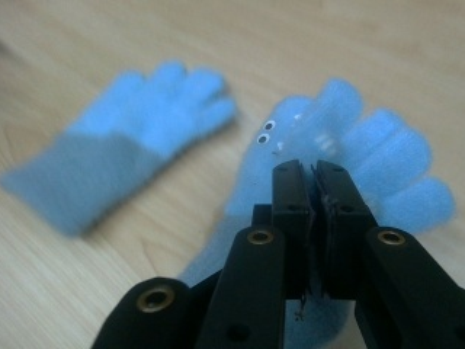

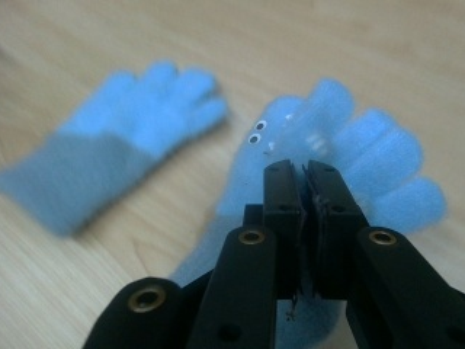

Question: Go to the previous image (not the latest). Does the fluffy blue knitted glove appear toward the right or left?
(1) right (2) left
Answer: (2)

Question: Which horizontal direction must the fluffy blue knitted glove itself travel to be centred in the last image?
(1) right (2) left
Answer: (1)

